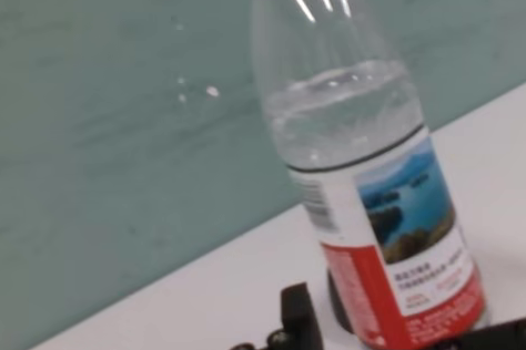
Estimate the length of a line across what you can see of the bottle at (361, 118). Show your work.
True size ≈ 6.1 cm
Edges: (277, 150), (417, 98)
Size in the image = √((417 − 277)² + (150 − 98)²) = 149 px
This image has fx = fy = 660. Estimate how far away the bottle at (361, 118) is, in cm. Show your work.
Distance = focal length × true size ÷ size in the image = 660 × 6.1 ÷ 149 = 27.0 cm
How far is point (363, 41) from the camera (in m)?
0.260
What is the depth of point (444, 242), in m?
0.274
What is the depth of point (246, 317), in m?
0.442
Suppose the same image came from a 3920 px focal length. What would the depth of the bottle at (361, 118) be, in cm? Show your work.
Distance = focal length × true size ÷ size in the image = 3920 × 6.1 ÷ 149 = 160.5 cm
